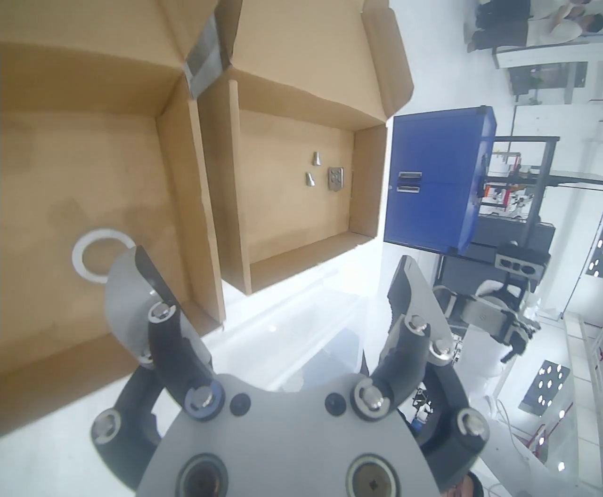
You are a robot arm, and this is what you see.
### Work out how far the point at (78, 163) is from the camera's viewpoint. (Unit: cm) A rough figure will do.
18 cm

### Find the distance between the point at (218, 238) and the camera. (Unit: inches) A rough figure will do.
10 in

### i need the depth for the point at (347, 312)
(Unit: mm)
518 mm

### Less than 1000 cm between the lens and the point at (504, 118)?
Yes

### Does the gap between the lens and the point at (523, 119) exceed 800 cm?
No

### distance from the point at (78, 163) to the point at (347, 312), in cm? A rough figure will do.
51 cm

